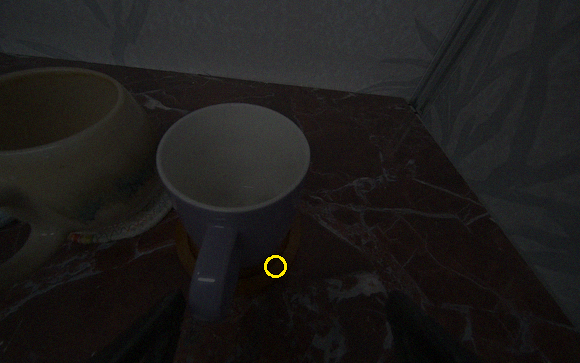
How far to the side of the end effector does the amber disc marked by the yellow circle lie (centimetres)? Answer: Left by 0.3 centimeters
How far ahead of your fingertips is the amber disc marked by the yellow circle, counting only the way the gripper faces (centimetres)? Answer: ~5.7 centimeters
